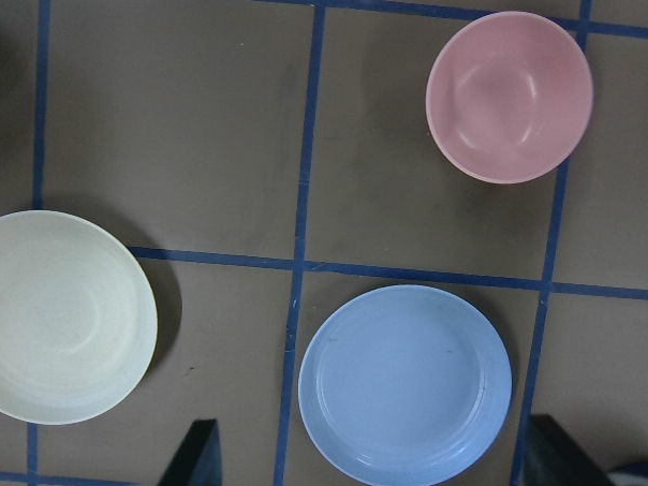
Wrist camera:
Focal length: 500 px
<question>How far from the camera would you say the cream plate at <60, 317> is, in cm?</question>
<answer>Seen from the camera, the cream plate at <60, 317> lies at a depth of 47.0 centimeters.</answer>
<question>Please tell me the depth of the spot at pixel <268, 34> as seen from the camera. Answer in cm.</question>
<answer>The range from the camera to the spot at pixel <268, 34> is 44.8 centimeters.</answer>
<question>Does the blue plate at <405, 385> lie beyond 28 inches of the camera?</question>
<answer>No.</answer>
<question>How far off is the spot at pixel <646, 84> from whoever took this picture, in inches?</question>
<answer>Relative to the camera, the spot at pixel <646, 84> sits at a depth of 17.8 inches.</answer>
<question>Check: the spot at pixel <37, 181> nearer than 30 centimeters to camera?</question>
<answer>No.</answer>
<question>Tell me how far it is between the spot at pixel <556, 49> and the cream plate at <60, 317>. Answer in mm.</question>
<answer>From the spot at pixel <556, 49> to the cream plate at <60, 317> it is 499 millimeters.</answer>
